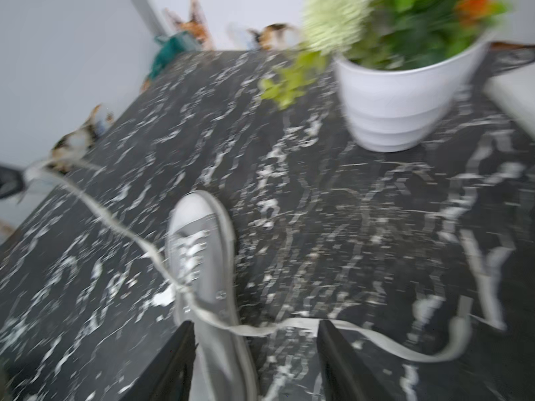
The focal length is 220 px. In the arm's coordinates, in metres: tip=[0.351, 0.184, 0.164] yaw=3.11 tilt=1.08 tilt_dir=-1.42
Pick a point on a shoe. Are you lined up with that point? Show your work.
Shoe: pixel (200, 236)
Where the gripper would land if lowered vertically: (313, 350)
Gap right in the picture ≈ -0.115 m
Gap up in the picture ≈ 0.109 m
Picture right, in the arm's axes = (cos(yaw), sin(yaw)) = (cos(3.11), sin(3.11)) = (-1.000, 0.032)
Picture up, in the arm's axes = (-sin(yaw), cos(yaw)) = (-0.032, -1.000)
Move = gap right * picture right + gap up * picture up = -0.115 * (-1.000, 0.032) + 0.109 * (-0.032, -1.000) = (0.112, -0.113) m
New position = tip + move = (0.351, 0.184) + (0.112, -0.113) = (0.463, 0.071) m
Distance to move = sqrt(0.112^2 + (-0.113)^2) = 0.159 m
Lined up (within 0.02 m)? 0.159 >= 0.02, so no
